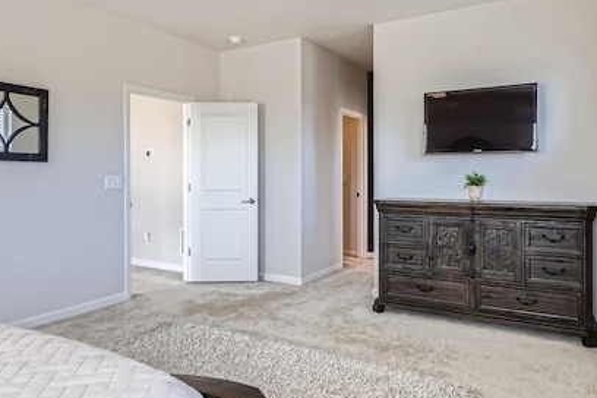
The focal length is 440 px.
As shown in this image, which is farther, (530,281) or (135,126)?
(135,126)

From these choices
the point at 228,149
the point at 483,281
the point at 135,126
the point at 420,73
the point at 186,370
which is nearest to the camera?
the point at 186,370

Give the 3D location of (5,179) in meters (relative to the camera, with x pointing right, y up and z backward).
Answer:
(-2.16, 0.15, -3.40)

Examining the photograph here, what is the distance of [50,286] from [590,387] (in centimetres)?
384

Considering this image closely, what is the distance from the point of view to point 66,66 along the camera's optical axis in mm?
3735

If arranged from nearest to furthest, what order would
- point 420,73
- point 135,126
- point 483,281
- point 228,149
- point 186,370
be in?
point 186,370
point 483,281
point 420,73
point 228,149
point 135,126

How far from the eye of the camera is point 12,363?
1192mm

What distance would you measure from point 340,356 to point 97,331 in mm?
1861

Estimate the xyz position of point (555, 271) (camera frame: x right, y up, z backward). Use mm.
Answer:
(1798, -504, -2959)

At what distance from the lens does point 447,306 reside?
3370 mm

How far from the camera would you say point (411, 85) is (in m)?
3.95

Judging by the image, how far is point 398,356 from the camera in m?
2.80

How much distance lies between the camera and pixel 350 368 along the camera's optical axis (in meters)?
2.62

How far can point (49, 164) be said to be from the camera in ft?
12.0

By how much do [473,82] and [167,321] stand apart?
3226mm

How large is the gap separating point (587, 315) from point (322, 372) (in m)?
1.85

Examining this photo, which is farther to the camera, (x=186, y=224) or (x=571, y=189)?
(x=186, y=224)

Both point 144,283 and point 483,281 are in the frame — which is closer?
point 483,281

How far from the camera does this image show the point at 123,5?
3.81m

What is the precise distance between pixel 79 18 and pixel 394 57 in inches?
109

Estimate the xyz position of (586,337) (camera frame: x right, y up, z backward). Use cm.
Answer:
(195, -93, -287)

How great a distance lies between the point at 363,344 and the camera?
119 inches

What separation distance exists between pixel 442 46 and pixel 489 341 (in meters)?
2.49
